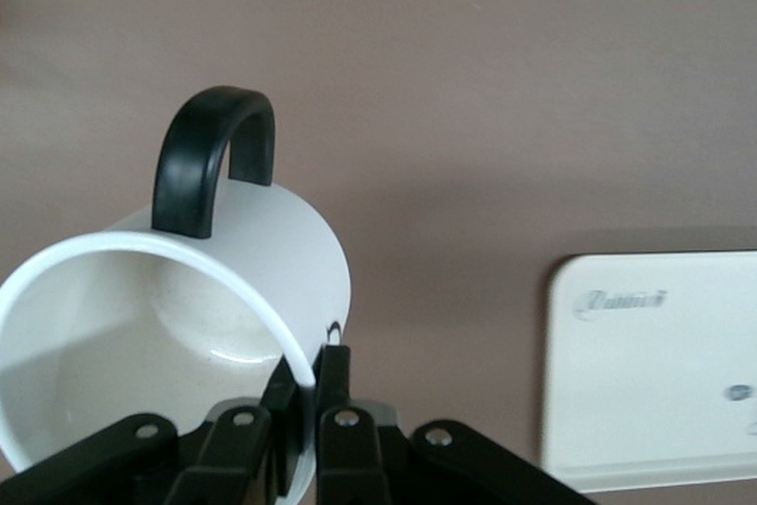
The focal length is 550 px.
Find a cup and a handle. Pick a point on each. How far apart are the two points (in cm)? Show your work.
Cup: at (174, 326), depth ≈ 20.7 cm
Handle: at (216, 161), depth ≈ 14.0 cm
Difference in the image plane ≈ 6.7 cm
Depth difference = 20.7 - 14.0 = 6.7 cm
Distance = √(difference in the image plane² + depth difference²) = √(6.7² + 6.7²) = 9.5 cm
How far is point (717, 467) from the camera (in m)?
0.526
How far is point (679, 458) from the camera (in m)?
0.519
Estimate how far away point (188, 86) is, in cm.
43.7
